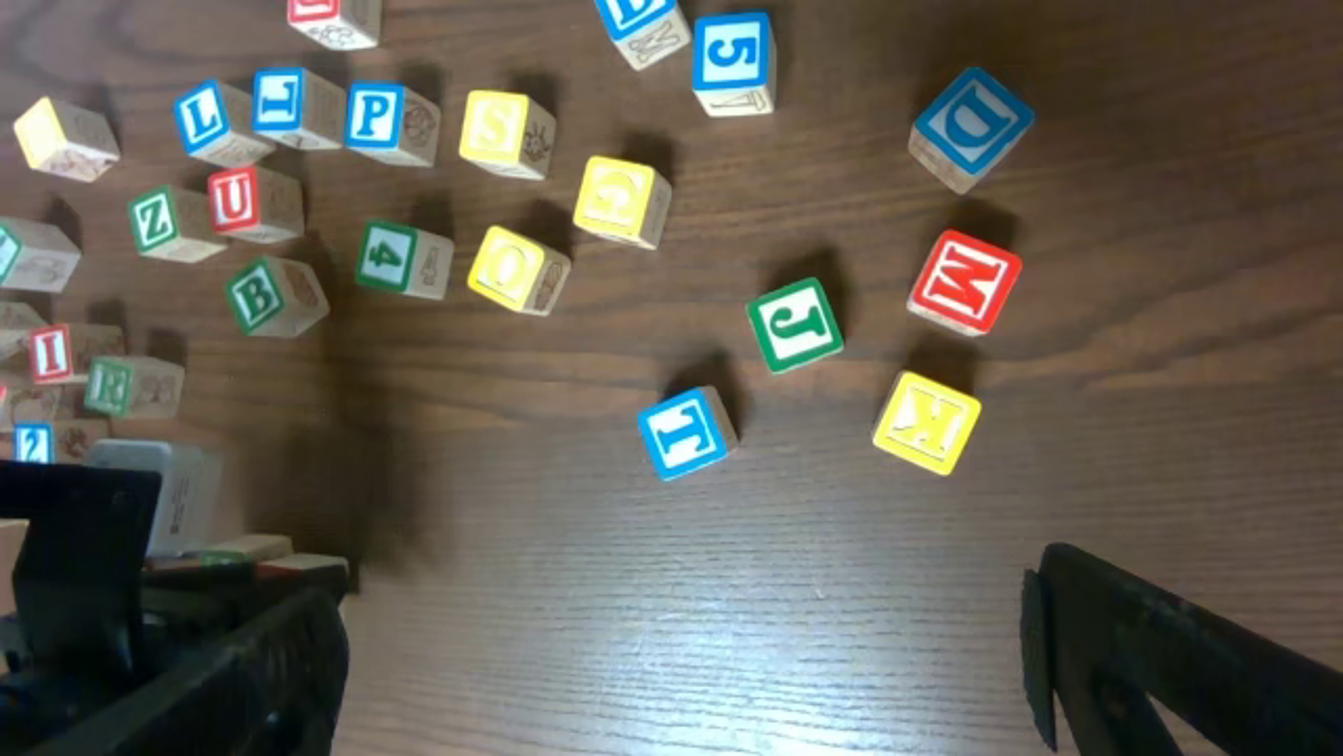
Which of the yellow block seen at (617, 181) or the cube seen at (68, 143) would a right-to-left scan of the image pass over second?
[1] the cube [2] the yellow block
1
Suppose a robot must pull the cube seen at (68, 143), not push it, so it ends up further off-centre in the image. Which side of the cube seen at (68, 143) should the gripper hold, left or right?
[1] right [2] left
2
